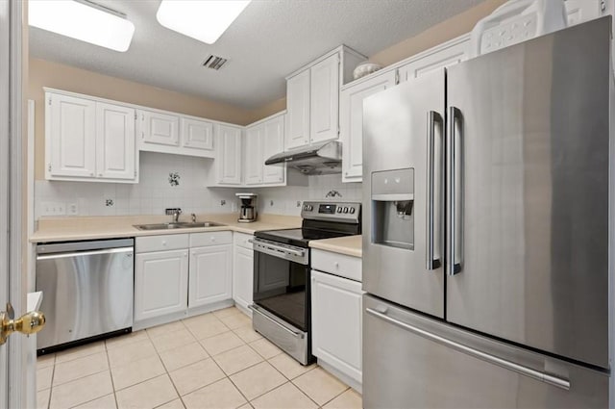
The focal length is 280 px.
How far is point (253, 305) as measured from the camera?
101 inches

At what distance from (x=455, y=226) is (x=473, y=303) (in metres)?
0.29

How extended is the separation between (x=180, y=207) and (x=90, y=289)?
1.33 m

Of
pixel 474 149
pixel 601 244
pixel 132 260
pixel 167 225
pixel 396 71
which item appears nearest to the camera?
pixel 601 244

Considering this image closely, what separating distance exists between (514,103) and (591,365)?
2.75 feet

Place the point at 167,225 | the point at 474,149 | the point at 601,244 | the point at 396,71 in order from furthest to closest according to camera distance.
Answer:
1. the point at 167,225
2. the point at 396,71
3. the point at 474,149
4. the point at 601,244

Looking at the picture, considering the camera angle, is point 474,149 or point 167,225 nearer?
point 474,149

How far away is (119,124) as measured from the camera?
9.04 feet

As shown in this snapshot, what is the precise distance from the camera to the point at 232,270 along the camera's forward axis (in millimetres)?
3045

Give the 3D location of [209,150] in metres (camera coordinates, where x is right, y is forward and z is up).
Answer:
(-1.16, 3.36, 0.64)

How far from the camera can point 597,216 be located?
81 cm

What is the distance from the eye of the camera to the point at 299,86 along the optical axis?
2.73 m

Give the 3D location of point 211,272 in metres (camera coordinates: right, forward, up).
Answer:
(-0.99, 2.94, -0.71)

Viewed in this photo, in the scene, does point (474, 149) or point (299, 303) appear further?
point (299, 303)

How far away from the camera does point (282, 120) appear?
299 centimetres

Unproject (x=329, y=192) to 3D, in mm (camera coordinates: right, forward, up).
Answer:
(219, 2865, 117)

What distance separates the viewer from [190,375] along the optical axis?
191cm

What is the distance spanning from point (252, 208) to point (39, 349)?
90.7 inches

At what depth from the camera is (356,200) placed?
8.55ft

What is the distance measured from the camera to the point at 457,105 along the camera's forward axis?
1.09 metres

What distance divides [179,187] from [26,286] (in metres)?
2.74

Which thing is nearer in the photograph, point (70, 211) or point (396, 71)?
point (396, 71)

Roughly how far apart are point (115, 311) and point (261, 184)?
1824 millimetres
